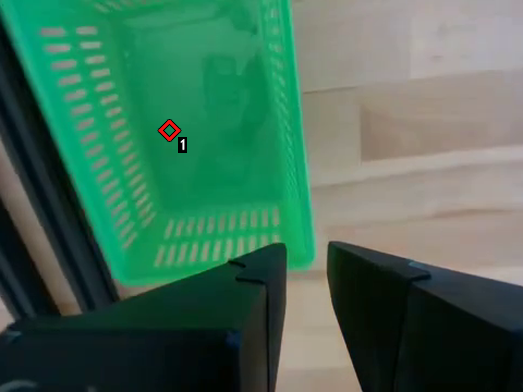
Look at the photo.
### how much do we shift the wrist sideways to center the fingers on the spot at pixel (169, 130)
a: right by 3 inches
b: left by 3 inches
b

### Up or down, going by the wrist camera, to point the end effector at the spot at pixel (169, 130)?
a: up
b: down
a

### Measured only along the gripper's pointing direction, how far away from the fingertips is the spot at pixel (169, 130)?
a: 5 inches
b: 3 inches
a

